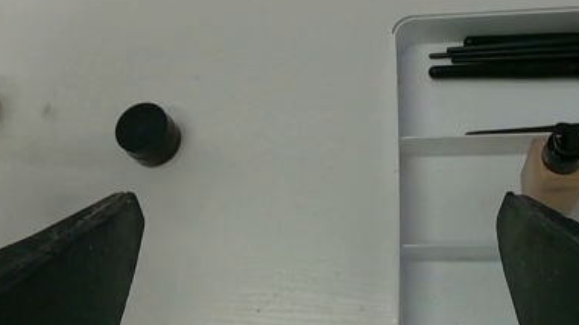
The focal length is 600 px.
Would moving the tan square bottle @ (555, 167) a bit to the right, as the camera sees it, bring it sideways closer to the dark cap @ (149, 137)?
no
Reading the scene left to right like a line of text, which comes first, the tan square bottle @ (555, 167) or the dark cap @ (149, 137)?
the dark cap
